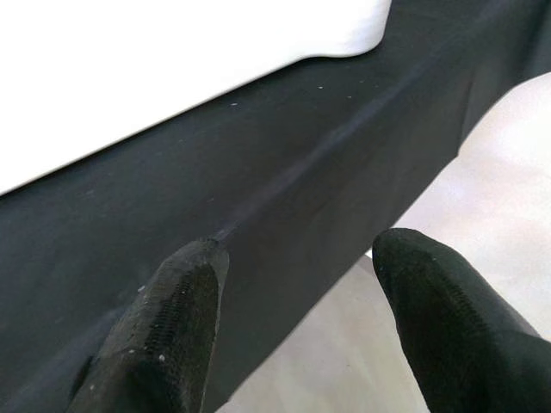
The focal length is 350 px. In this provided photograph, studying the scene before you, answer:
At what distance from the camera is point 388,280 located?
0.093 metres

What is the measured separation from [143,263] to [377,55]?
0.227 metres

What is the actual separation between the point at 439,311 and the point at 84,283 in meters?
0.151

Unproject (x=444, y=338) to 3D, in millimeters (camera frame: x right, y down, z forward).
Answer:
(32, 26, 68)

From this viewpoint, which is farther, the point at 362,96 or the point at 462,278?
the point at 362,96

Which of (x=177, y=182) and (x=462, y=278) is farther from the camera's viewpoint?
(x=177, y=182)

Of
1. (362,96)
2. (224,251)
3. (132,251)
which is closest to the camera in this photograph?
(224,251)

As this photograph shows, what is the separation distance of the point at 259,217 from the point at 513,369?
14.0cm

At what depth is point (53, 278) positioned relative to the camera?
0.163 meters

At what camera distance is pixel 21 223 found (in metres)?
0.188

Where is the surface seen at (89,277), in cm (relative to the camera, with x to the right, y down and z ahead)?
(-8.7, 3.3, 16.2)

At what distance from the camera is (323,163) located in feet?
0.684

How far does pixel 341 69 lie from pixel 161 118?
0.136m

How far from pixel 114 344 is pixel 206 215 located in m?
0.123

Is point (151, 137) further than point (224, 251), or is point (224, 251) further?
point (151, 137)

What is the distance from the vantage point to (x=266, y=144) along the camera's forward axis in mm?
214

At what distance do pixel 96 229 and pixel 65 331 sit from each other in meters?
0.055

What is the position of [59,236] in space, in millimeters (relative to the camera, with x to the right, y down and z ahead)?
(-113, 16, 180)

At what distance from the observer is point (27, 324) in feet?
0.483

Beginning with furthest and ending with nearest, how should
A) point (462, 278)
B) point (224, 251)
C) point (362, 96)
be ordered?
point (362, 96), point (224, 251), point (462, 278)

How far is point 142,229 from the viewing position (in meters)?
0.178

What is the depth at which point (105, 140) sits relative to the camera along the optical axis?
0.198m

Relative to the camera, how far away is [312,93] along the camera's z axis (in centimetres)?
24.3
